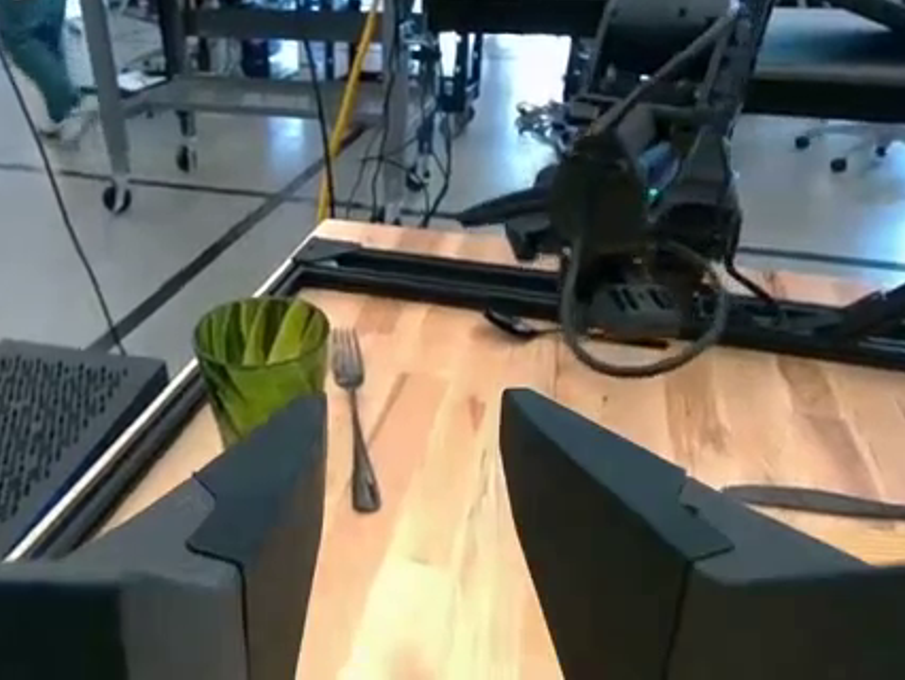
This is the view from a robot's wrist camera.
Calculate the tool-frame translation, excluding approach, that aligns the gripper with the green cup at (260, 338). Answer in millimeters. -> Left: 82 mm, down: 135 mm.
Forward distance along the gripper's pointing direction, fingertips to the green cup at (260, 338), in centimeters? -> Approx. 35.8 cm.
